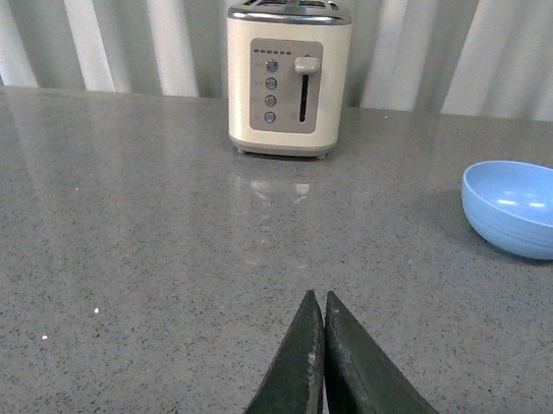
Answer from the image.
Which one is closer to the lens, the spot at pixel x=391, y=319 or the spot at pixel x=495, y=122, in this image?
The spot at pixel x=391, y=319 is closest.
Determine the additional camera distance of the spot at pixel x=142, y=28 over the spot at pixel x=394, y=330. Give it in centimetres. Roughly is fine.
By about 48 centimetres.
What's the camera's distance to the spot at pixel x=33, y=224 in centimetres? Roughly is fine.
Around 40 centimetres.
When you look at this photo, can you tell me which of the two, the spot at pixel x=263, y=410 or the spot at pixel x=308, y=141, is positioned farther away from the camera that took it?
The spot at pixel x=308, y=141 is further.
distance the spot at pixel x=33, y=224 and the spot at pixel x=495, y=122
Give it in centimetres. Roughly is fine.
My estimate is 77 centimetres.
